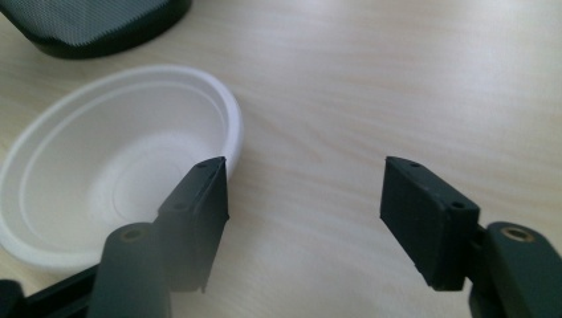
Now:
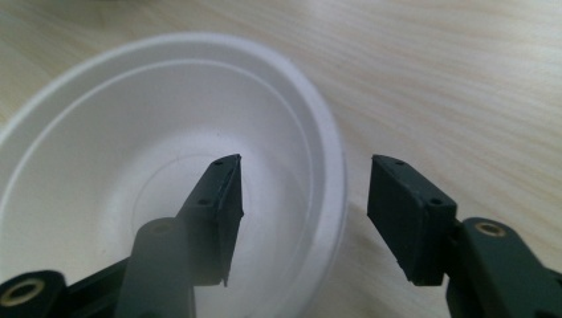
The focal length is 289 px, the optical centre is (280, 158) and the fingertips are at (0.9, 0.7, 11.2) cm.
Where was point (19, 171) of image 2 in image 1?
[26, 179]
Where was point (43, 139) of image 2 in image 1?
[39, 153]
